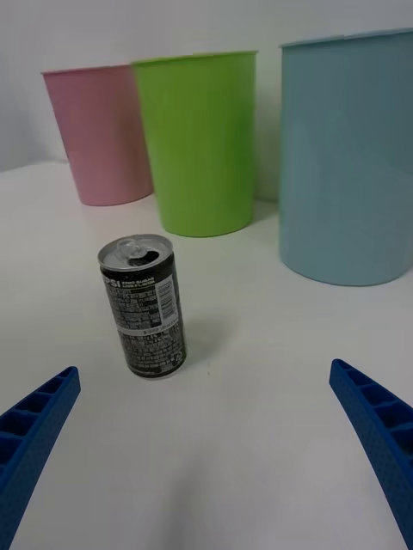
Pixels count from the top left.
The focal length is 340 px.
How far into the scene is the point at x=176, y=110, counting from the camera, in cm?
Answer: 39
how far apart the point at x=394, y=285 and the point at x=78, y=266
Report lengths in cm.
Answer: 37
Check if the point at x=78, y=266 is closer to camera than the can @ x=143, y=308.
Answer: No
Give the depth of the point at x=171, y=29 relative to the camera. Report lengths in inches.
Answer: 22
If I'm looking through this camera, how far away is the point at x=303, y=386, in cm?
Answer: 25
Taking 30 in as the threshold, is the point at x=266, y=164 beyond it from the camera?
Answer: No
